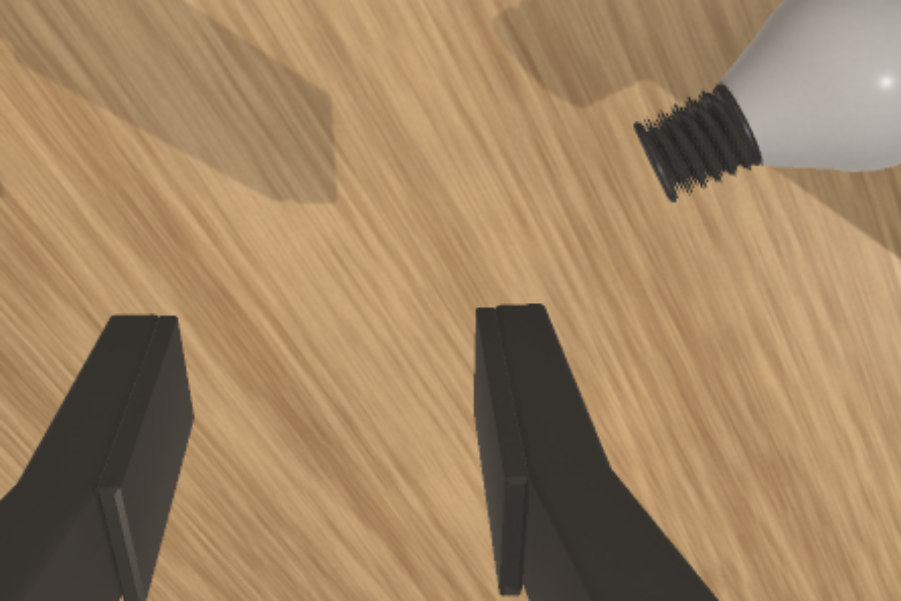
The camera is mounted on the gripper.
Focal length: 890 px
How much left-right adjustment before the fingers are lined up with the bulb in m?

Roughly 0.057 m right.

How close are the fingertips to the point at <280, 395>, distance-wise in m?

Something like 0.040 m.

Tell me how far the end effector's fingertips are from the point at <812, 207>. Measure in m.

The point at <812, 207> is 0.075 m away.

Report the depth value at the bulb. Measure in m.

0.100 m.

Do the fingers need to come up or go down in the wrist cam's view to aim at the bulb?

Should be up.

